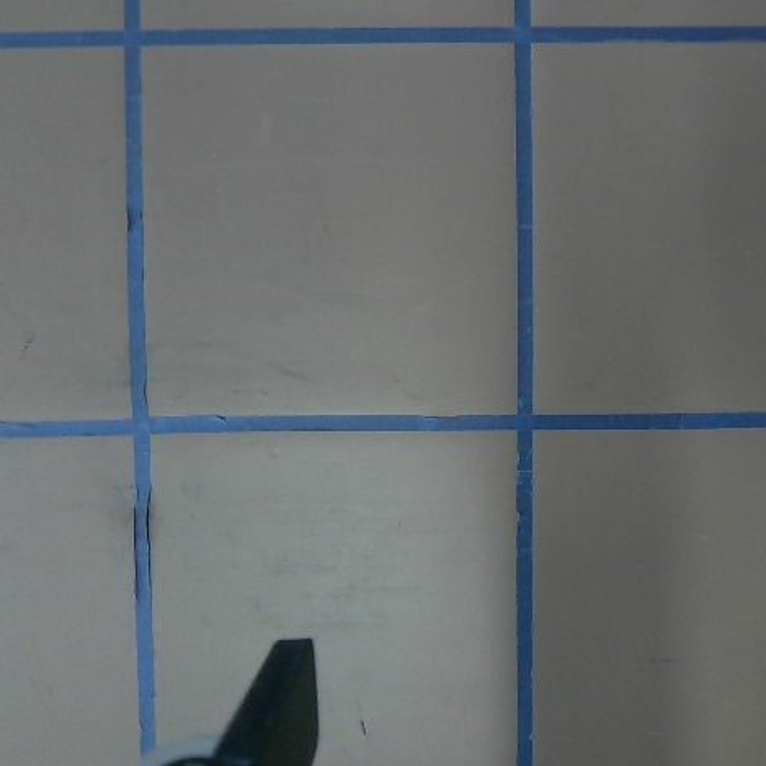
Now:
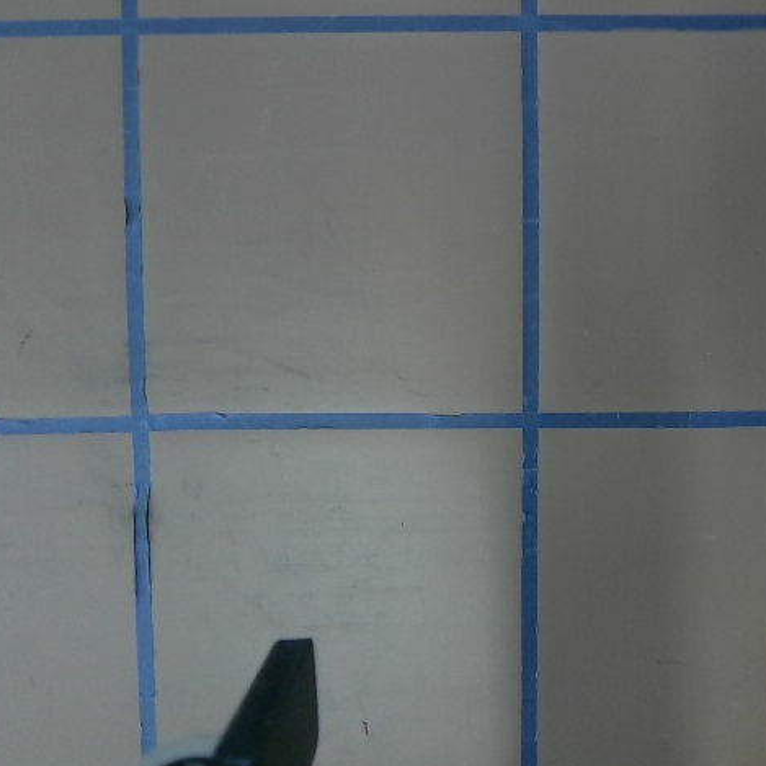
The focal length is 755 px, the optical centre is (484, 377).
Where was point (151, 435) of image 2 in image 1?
[151, 437]
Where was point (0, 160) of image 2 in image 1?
[4, 168]
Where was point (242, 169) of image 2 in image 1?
[242, 176]
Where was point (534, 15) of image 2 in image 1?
[527, 27]
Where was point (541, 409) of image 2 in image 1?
[535, 411]
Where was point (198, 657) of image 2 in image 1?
[197, 658]
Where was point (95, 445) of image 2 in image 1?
[96, 447]
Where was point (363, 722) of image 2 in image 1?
[360, 722]
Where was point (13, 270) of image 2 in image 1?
[17, 276]
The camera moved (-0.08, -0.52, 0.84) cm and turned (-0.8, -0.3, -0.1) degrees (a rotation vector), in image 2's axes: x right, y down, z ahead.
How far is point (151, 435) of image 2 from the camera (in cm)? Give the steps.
In image 1: (151, 437)
Lens distortion: small
Without the rotation = (151, 437) rotated by (0.8, 0.3, 0.1) degrees = (156, 426)
Disparity in y = 426 − 435 = -9 px, too small to triangulate
Depth by eye ≈ 46.5 cm
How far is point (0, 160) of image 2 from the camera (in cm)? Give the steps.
In image 1: (4, 168)
Lens distortion: small
Without the rotation = (4, 168) rotated by (0.8, 0.3, 0.1) degrees = (8, 156)
Disparity in x = 8 − 0 = 8 px, too small to triangulate
Depth by eye ≈ 45.6 cm
